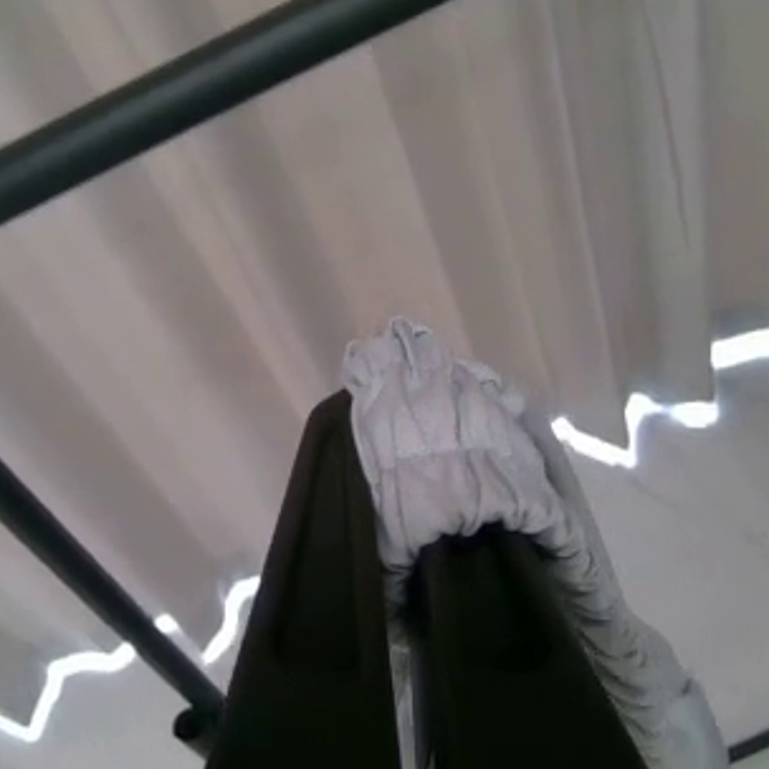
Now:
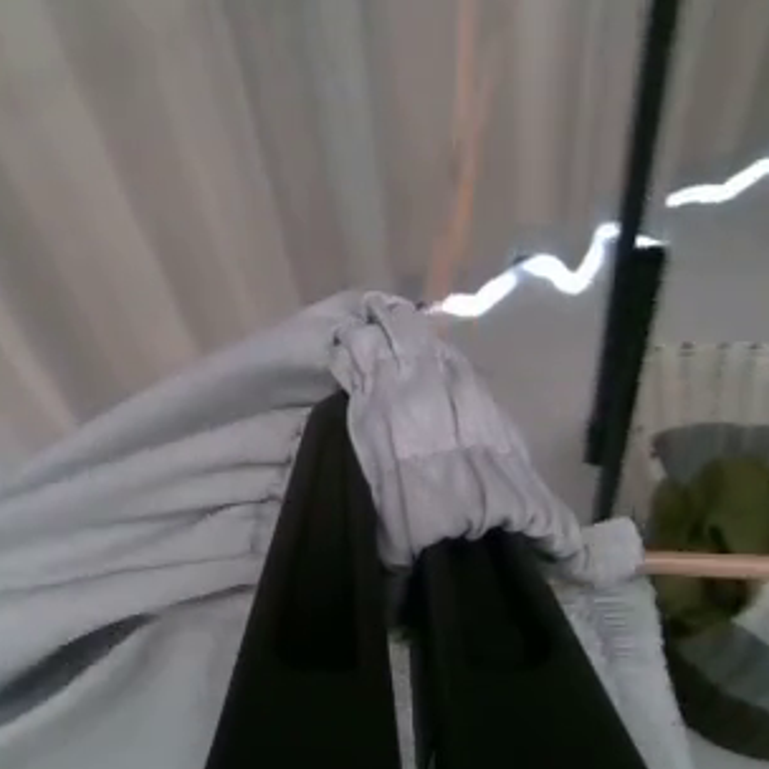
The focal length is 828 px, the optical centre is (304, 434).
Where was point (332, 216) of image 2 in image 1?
[646, 251]
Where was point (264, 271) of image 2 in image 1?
[567, 315]
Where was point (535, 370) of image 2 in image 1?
out of view
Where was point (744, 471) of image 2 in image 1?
out of view
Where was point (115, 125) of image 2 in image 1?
[427, 169]
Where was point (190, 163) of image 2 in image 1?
[500, 204]
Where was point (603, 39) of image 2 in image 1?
out of view
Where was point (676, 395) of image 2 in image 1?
out of view
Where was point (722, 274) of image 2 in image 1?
out of view
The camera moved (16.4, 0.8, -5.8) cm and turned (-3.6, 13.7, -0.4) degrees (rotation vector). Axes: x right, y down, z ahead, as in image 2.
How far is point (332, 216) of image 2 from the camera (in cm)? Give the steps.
In image 1: (646, 251)
Lens distortion: small
With the camera's turn undone = (646, 251) rotated by (3.6, -13.7, 0.4) degrees = (436, 211)
Disparity in x = 436 − 332 = 104 px
Pixels from centre = 436 − 304 = 132 px
Depth = (focal length × move right − pixels from centre × move ahead) / disparity = (828 × 16.4 − 132 × (-5.8)) / 104 = (13579.2 − (-765.6)) / 104 = 14344.8 / 104 = 137.9 cm
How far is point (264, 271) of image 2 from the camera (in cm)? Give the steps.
In image 1: (567, 315)
Lens distortion: small
With the camera's turn undone = (567, 315) rotated by (3.6, -13.7, 0.4) degrees = (363, 269)
Disparity in x = 363 − 264 = 99 px
Pixels from centre = 363 − 304 = 59 px
Depth = (focal length × move right − pixels from centre × move ahead) / disparity = (828 × 16.4 − 59 × (-5.8)) / 99 = (13579.2 − (-342.2)) / 99 = 13921.4 / 99 = 140.6 cm
